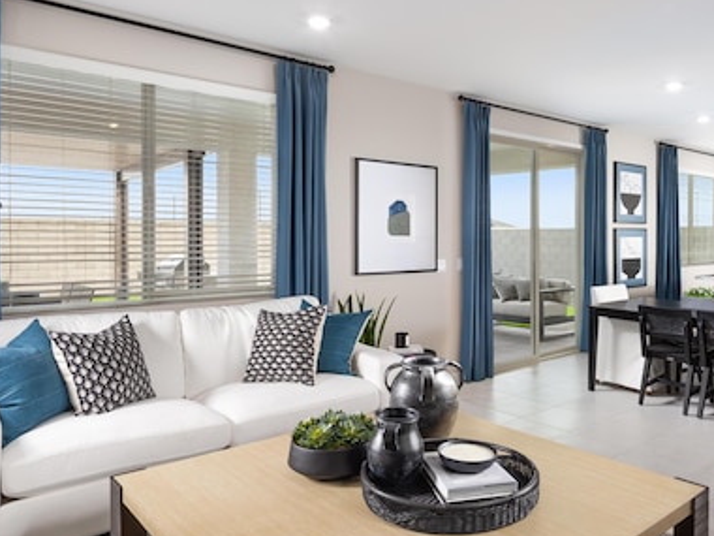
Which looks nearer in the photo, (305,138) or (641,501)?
(641,501)

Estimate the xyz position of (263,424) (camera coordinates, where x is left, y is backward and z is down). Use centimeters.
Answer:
(45, -330, 77)

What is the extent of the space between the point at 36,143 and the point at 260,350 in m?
1.61

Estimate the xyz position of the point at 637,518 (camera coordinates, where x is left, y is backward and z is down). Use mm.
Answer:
(-795, -1746, 710)

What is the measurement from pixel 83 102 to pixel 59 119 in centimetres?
16

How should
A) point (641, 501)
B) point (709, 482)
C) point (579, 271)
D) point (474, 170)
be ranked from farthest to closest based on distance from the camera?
point (579, 271), point (474, 170), point (709, 482), point (641, 501)

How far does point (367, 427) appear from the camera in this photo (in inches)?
89.6

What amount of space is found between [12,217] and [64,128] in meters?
0.57

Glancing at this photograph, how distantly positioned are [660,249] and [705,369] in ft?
12.6

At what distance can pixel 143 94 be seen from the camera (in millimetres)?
4205

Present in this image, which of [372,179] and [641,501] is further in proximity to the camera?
[372,179]

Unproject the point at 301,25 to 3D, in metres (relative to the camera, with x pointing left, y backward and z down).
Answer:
(0.31, -4.17, -1.45)

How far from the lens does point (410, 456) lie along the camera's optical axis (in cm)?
192

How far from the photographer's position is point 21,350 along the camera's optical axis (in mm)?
3081

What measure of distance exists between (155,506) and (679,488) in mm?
1621

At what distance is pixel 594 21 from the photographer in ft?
13.0

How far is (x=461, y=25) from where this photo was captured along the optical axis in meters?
4.08

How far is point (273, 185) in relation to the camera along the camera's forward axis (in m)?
4.65

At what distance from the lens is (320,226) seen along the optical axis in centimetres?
475

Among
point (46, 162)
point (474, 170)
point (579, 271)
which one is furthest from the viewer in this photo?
point (579, 271)

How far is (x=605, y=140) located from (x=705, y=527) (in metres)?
5.97

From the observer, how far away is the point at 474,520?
173 cm

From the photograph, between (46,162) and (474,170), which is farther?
(474,170)
